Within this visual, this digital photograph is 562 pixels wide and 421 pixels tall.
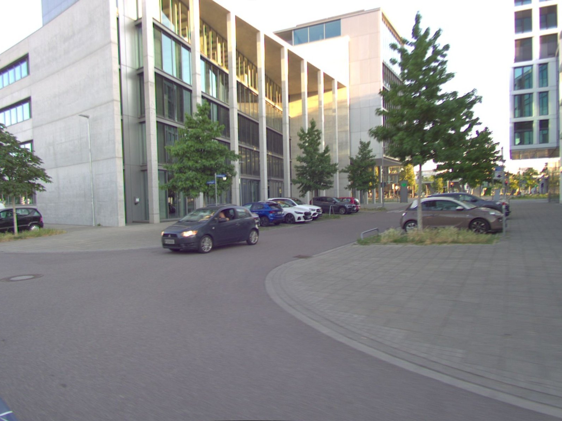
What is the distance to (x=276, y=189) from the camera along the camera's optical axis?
5763 cm

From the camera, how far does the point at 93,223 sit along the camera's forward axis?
72.9 ft

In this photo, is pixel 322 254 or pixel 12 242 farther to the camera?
pixel 12 242

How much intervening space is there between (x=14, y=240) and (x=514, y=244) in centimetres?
2053

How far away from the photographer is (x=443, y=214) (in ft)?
46.1

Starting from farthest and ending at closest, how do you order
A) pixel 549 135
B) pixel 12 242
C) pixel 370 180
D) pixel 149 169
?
pixel 549 135 > pixel 370 180 > pixel 149 169 > pixel 12 242

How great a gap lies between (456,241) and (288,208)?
13.1 metres

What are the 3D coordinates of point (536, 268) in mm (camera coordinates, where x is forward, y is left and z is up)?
(7038, -4824, -1077)

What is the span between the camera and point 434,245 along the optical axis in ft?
36.3

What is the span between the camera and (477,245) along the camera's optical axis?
404 inches

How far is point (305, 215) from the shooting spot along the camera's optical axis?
910 inches

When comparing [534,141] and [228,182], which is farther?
[534,141]

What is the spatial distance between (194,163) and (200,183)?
1.01 m

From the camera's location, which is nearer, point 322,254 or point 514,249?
point 514,249

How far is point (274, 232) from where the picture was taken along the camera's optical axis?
18.2 metres

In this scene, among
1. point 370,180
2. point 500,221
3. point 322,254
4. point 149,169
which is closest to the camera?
point 322,254

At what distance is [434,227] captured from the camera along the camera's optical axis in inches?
560

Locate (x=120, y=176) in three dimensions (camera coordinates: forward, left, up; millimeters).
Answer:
(21266, 10076, 2044)

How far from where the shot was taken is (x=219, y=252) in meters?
11.3

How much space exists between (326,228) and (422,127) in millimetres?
8397

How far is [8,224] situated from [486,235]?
2278 cm

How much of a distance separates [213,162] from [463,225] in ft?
36.2

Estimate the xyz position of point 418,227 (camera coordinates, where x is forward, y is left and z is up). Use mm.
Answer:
(14492, -5474, -651)
